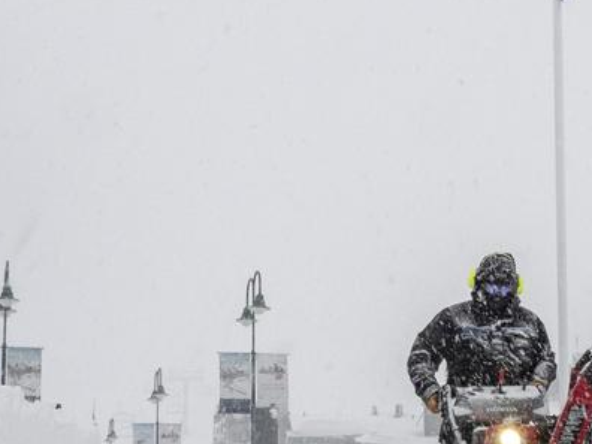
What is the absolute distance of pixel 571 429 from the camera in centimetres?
921

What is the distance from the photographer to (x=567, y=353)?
58.8 ft

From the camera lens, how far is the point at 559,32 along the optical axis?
19.8 metres

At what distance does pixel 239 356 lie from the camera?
36.8 m

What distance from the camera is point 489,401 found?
31.6 ft

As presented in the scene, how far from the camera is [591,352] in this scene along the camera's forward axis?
913cm

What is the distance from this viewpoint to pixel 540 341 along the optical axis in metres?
10.6

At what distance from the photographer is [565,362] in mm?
18237

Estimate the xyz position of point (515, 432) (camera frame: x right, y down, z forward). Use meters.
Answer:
(1.67, 1.60, 9.29)

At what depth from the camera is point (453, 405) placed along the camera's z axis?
9.67 meters
